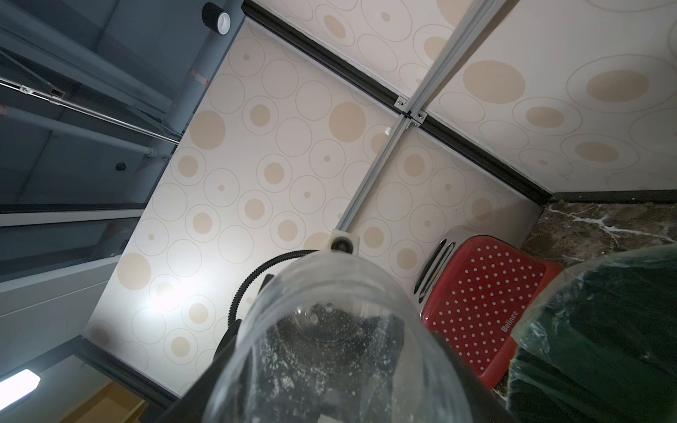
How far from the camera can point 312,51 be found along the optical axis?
0.647m

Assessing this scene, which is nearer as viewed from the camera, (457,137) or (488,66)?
(488,66)

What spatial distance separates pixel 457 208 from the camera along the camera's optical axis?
673mm

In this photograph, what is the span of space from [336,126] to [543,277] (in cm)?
57.4

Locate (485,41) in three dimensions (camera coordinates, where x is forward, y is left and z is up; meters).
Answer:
(0.365, -0.229, 0.244)

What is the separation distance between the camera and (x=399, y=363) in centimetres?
7.3

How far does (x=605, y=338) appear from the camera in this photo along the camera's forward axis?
0.655 ft

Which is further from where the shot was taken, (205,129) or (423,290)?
(205,129)

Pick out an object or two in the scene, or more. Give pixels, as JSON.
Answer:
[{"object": "jar", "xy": [330, 348]}]

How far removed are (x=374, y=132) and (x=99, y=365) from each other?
99.9 centimetres

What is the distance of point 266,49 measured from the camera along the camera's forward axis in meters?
0.674

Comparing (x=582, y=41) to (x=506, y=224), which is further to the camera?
(x=506, y=224)

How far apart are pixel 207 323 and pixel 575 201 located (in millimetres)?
1005

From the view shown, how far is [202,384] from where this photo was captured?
0.060 metres

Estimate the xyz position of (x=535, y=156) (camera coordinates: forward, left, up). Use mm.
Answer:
(542, -455, 114)

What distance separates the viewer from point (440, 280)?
49.6 centimetres

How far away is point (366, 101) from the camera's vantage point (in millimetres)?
671

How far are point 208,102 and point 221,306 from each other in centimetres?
55.5
